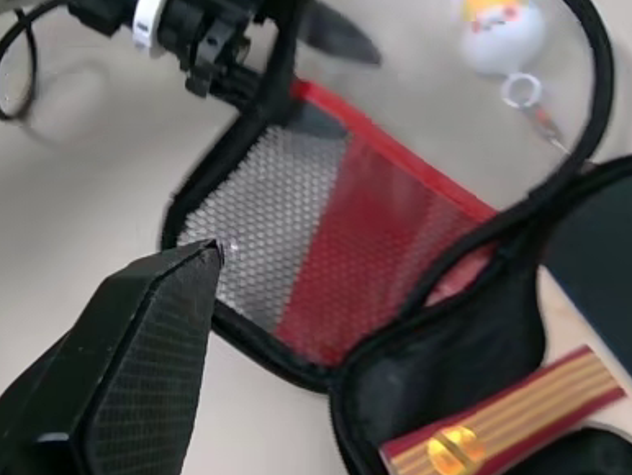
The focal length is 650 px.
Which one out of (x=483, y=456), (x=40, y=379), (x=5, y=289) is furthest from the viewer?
(x=5, y=289)

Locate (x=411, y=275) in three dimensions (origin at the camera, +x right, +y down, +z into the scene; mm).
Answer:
(46, 18, 308)

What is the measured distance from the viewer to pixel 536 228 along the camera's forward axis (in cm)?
31.3

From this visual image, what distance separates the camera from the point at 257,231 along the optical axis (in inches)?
13.11

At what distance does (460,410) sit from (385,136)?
0.481 ft

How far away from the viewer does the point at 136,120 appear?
39.2 cm

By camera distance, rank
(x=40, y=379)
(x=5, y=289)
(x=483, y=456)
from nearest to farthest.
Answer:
1. (x=40, y=379)
2. (x=483, y=456)
3. (x=5, y=289)

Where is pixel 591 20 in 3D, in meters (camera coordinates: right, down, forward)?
(0.171, -0.134, 0.381)

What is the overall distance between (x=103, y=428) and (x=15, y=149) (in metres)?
0.364

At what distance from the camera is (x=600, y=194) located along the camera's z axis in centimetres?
32.1

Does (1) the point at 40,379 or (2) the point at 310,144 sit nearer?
(1) the point at 40,379

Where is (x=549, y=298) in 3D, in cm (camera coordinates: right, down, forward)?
(10.9, 2.9, 29.7)

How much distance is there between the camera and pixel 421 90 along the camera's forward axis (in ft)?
1.247

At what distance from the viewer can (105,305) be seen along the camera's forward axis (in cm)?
7.9

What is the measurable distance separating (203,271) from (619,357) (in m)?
0.243

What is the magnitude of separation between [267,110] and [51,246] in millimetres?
135

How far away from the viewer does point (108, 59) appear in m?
0.422

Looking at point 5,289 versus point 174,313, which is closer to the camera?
point 174,313

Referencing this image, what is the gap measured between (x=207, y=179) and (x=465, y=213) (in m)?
0.134

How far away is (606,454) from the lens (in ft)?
0.852

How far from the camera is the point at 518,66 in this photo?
37.4cm

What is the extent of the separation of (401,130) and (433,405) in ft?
0.530

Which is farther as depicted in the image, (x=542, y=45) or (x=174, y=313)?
(x=542, y=45)
